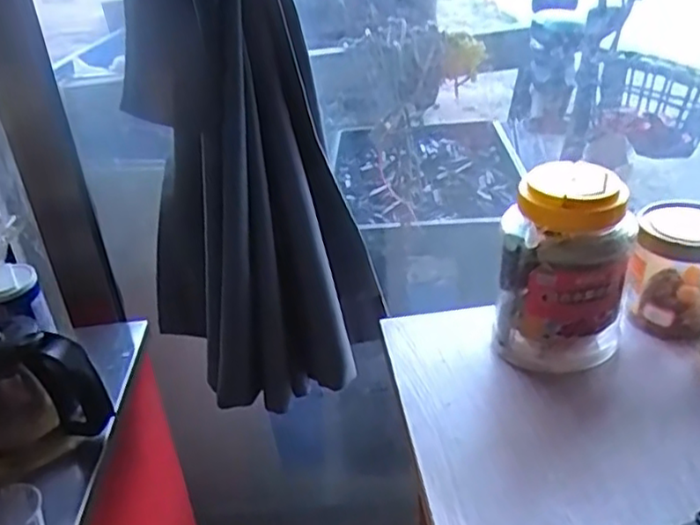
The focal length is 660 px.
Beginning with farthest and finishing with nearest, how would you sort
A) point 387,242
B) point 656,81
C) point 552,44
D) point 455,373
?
1. point 552,44
2. point 656,81
3. point 387,242
4. point 455,373

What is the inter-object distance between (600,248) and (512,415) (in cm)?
15.6

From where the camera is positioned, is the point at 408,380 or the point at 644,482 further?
the point at 408,380

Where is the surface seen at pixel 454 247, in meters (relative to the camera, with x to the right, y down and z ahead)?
(0.189, -0.026, 1.196)

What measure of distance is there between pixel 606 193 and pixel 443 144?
1082 millimetres

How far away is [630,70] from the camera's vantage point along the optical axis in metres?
1.716

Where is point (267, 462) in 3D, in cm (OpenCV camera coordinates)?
(-13.9, 33.7, 111.8)

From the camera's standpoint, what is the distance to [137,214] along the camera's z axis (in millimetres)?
1059

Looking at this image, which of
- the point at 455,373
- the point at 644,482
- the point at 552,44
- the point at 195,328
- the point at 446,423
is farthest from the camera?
the point at 552,44

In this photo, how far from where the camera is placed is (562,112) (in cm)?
256.0

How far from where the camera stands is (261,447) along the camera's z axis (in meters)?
1.075

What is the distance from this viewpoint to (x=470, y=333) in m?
0.645

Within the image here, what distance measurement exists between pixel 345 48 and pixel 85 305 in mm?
503

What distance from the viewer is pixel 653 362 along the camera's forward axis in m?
0.611

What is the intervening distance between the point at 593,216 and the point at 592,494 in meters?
0.211

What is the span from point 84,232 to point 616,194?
64.0cm

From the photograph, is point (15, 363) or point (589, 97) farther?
point (589, 97)

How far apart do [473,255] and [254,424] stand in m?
0.494

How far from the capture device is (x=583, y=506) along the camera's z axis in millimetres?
476

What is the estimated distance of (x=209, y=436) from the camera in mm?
1008

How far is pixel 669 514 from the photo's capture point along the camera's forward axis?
0.461 m

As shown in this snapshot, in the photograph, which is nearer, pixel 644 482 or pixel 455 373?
pixel 644 482

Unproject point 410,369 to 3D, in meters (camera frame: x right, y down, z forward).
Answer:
(0.056, 0.098, 0.609)
